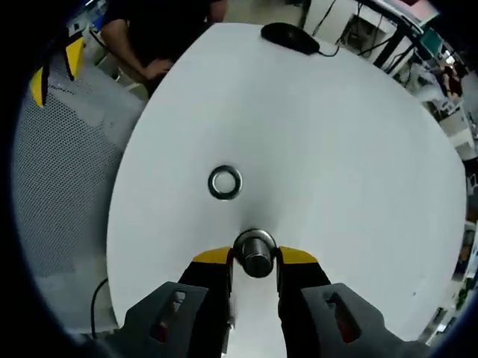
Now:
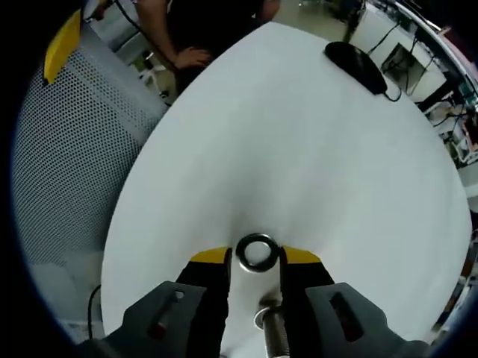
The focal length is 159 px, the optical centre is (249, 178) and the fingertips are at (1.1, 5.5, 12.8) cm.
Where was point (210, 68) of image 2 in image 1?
[169, 77]
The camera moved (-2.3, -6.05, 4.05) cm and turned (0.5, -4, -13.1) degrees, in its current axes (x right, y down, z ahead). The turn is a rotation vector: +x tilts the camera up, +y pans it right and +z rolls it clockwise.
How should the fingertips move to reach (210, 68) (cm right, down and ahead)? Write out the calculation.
In image 1: (169, 77)
Lens distortion: too large to triangulate
Depth ≈ 16.2 cm
Right of the camera ≈ -5.0 cm
Down from the camera ≈ -14.1 cm
From the fingertips = (right, down, depth) - fingertips = (-5.0, -14.1, 16.2) - (1.1, 5.5, 12.8) = (-6.1, -19.6, 3.4) cm
Between the fingers? no
